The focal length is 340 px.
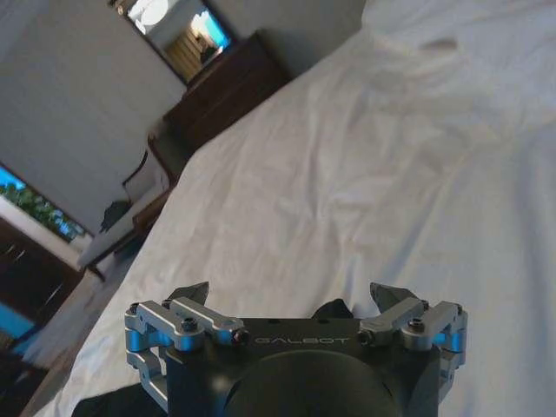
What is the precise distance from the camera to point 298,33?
10.517 feet

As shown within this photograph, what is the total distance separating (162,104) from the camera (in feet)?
11.699

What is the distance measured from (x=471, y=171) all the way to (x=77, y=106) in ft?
13.445

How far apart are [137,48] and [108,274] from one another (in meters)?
2.533

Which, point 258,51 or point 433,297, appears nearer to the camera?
point 433,297

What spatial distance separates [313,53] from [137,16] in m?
1.674

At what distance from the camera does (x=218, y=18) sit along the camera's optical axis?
123.14 inches

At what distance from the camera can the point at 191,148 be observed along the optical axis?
140.38 inches

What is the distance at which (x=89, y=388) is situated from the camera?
2.098 feet

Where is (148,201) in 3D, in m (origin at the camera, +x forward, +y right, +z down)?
(3.338, -1.230, -0.091)

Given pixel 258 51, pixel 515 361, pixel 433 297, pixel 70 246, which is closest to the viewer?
pixel 515 361

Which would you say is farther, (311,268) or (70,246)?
(70,246)

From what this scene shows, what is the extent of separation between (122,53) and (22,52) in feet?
3.266

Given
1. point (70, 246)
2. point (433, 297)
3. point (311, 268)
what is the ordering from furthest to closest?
point (70, 246)
point (311, 268)
point (433, 297)

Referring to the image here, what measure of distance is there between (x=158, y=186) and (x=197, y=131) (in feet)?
2.308

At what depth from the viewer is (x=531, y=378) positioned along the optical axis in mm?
228

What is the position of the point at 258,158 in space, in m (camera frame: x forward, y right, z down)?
(0.970, -0.045, -0.150)

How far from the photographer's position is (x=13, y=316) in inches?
163.23

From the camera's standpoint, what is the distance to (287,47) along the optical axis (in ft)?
10.728

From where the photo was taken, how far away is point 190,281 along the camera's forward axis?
68.0 centimetres

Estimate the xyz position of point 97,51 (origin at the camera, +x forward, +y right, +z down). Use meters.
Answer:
(3.309, -1.732, -1.568)

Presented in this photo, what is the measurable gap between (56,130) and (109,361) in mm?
3901

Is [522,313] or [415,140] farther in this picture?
[415,140]
